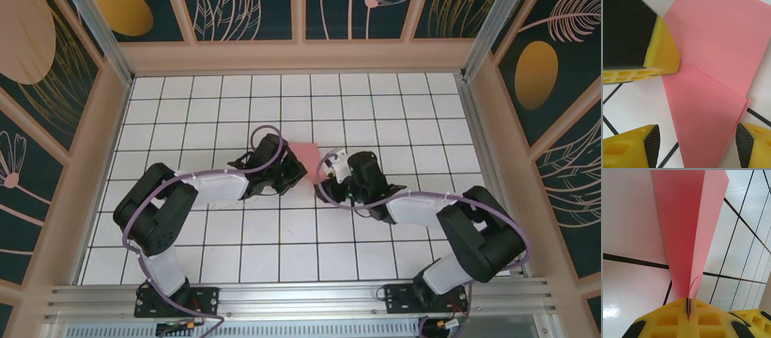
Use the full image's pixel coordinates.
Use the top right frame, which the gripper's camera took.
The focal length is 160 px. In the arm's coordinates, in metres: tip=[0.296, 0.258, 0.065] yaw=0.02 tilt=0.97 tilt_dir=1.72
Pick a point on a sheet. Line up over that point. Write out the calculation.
Sheet: pixel (726, 38)
Going straight down, the gripper lands at: (707, 139)
Offset right in the image ≈ 0.026 m
Offset up in the image ≈ 0.088 m
Image right, in the arm's axes = (cos(yaw), sin(yaw)) = (cos(0.02), sin(0.02)) = (1.000, 0.020)
Image up, in the arm's axes = (-sin(yaw), cos(yaw)) = (-0.020, 1.000)
Move = offset right × image right + offset up × image up = 0.026 × (1.000, 0.020) + 0.088 × (-0.020, 1.000) = (0.024, 0.089) m
Goal = tip + move = (0.296, 0.258) + (0.024, 0.089) = (0.320, 0.347) m
Length of the move = √(0.024² + 0.089²) = 0.092 m
Lined up before moving (within 0.02 m)? 0.092 ≥ 0.02, so no
